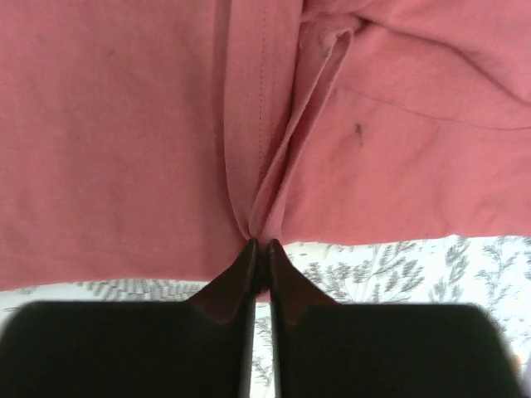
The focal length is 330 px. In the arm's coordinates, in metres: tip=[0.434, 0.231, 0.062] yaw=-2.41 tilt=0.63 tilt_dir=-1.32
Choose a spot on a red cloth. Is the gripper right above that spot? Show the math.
Red cloth: pixel (174, 130)
Spot straight below the gripper: (239, 213)
Error right in the image ≈ -0.033 m
Error up in the image ≈ 0.048 m
Image right, in the arm's axes = (cos(yaw), sin(yaw)) = (cos(-2.41), sin(-2.41)) = (-0.744, -0.668)
Image up, in the arm's axes = (-sin(yaw), cos(yaw)) = (0.668, -0.744)
Move = error right × image right + error up × image up = -0.033 × (-0.744, -0.668) + 0.048 × (0.668, -0.744) = (0.057, -0.014) m
New position = tip + move = (0.434, 0.231) + (0.057, -0.014) = (0.491, 0.217) m
Distance to move = √(0.057² + (-0.014)²) = 0.059 m
Lined up (within 0.02 m)? 0.059 ≥ 0.02, so no
